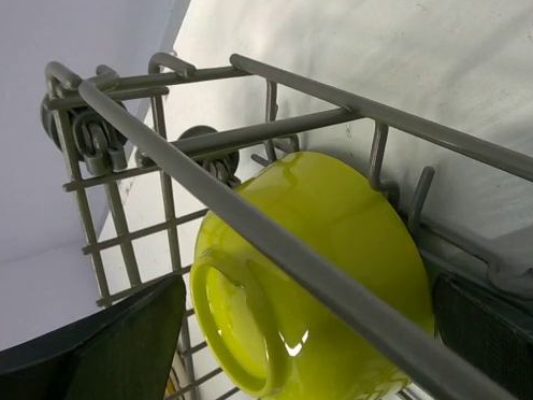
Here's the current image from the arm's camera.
Question: Operator question: is the dish rack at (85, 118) to the gripper's left in this view?
Answer: Yes

Question: How far left/right must the TCP travel to sit in line with the yellow-green bowl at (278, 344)?
Answer: Left by 0.8 cm

Question: how far forward must the claw go to be level with the dish rack
Answer: 4.4 cm

